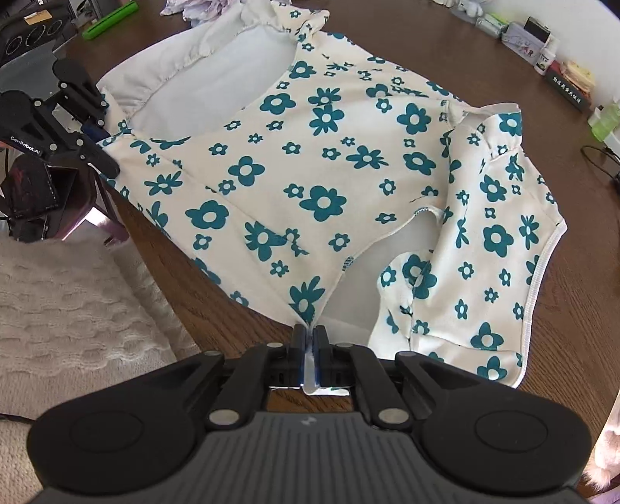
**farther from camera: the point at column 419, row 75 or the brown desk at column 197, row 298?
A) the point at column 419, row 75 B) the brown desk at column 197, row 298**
A)

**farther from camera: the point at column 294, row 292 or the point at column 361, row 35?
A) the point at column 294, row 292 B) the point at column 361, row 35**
B)

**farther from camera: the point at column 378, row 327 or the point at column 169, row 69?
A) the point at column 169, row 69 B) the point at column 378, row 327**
A)

